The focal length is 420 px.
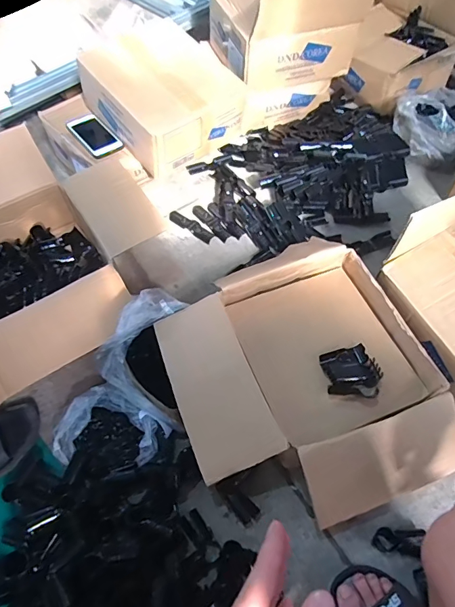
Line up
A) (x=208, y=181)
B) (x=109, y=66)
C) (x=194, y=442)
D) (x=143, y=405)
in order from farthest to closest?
(x=208, y=181) → (x=109, y=66) → (x=143, y=405) → (x=194, y=442)

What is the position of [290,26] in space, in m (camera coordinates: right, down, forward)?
(0.146, -0.639, 0.978)

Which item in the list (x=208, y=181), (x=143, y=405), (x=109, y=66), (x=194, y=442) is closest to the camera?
(x=194, y=442)

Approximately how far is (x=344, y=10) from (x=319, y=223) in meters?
0.49

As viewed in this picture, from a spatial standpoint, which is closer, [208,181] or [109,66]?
[109,66]

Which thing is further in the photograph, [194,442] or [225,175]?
[225,175]

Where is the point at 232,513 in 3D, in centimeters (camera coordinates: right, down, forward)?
(0.8, 35.2, 71.1)

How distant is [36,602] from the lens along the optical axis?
0.58m

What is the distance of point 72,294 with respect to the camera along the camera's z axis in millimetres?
793

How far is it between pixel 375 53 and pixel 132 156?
720 millimetres

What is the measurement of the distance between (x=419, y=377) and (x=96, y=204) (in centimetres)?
70.4

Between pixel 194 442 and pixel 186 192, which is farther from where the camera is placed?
pixel 186 192

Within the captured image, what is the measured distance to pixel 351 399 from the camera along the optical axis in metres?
0.71

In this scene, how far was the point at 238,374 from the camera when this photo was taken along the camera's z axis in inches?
27.43

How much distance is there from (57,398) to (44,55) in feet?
3.32

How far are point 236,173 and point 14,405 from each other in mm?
758

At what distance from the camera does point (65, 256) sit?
97.3cm

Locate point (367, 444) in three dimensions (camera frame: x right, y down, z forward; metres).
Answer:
(0.215, 0.216, 0.649)

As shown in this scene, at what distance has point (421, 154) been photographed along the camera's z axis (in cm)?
109.3

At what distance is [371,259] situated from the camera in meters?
0.99

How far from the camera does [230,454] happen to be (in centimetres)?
64.9

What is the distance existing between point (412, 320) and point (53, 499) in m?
0.69

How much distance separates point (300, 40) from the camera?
102.3cm
